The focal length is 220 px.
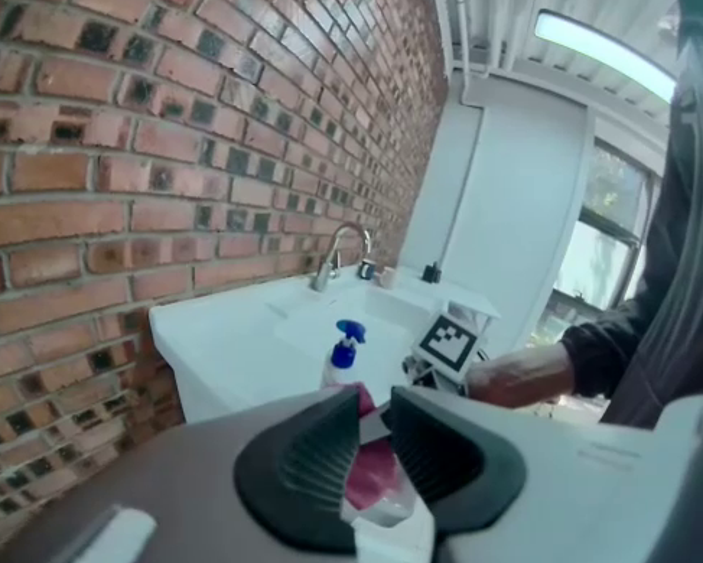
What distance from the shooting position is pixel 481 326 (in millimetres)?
1377

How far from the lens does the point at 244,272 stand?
523 millimetres

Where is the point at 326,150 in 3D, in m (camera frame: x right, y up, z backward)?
(-0.080, 0.400, -0.613)

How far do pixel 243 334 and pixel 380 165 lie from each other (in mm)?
910

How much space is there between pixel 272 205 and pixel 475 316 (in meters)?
1.44

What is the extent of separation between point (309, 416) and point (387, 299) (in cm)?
88.4

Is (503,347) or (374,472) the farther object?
(503,347)

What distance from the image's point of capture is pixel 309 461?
0.07m

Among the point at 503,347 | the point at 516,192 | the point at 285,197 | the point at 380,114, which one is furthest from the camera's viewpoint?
the point at 503,347

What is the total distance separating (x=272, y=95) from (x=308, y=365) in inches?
22.83

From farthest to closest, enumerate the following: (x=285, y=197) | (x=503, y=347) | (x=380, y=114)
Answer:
(x=503, y=347), (x=380, y=114), (x=285, y=197)

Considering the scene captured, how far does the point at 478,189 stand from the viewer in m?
1.55

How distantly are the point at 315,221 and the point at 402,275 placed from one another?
98.0 cm

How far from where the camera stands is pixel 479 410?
0.230ft

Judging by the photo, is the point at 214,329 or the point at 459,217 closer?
the point at 214,329

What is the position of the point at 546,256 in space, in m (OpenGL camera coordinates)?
(1.595, 0.219, -1.396)

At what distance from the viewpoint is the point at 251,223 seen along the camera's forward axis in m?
0.49

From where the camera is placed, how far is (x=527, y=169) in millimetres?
1346

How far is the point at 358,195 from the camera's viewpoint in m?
0.89

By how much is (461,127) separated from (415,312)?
173.1 cm

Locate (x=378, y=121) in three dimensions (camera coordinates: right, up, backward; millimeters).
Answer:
(103, 664, -784)

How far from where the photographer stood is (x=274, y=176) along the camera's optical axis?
0.49 m

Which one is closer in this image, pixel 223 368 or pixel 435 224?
pixel 223 368
